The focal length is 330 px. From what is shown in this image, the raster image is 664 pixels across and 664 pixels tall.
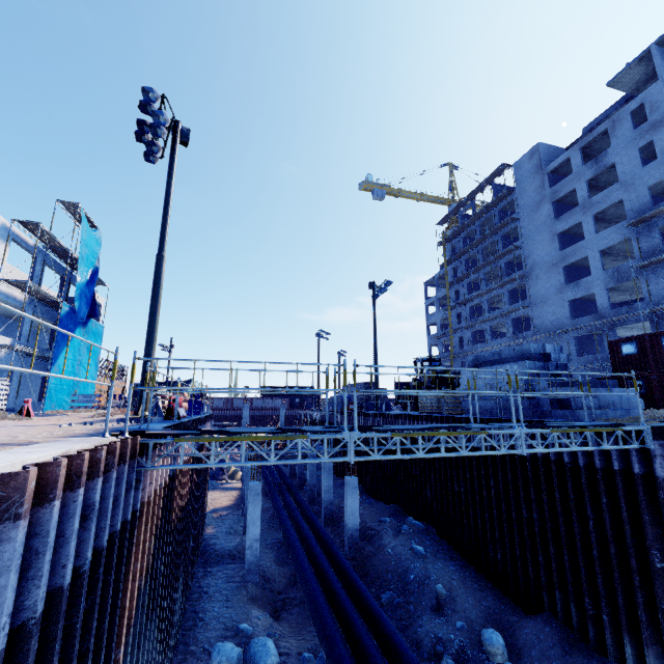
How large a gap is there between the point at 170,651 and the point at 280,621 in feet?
16.8

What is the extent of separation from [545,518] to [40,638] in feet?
44.1

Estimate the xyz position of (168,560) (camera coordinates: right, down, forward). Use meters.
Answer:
(-4.36, 6.10, 8.86)

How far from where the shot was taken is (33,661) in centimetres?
279

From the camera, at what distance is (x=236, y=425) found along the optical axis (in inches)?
2653

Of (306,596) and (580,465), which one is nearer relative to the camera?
(580,465)

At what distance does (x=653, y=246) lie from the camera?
28.9 m

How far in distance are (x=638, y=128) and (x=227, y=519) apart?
48.4 meters

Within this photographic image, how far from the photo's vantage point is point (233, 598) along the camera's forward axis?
14.1 metres

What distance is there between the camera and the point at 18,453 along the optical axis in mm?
3361

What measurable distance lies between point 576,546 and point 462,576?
537 centimetres

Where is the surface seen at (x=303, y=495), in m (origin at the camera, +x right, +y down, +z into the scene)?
(-2.54, 14.52, 29.50)

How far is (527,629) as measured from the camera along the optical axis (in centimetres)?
1058

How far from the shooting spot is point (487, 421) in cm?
1406

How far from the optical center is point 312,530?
61.0ft

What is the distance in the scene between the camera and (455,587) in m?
13.0

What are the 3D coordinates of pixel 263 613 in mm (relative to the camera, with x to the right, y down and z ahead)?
(-2762, 11275, 13289)

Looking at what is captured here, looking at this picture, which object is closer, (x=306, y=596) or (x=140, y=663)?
(x=140, y=663)

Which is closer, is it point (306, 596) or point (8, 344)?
point (306, 596)

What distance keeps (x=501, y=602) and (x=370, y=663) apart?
653cm

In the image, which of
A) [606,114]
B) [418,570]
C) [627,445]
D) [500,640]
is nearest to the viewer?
[627,445]

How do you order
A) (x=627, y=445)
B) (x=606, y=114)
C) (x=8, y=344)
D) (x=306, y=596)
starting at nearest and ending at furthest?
(x=627, y=445), (x=306, y=596), (x=8, y=344), (x=606, y=114)

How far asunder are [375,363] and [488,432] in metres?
20.8
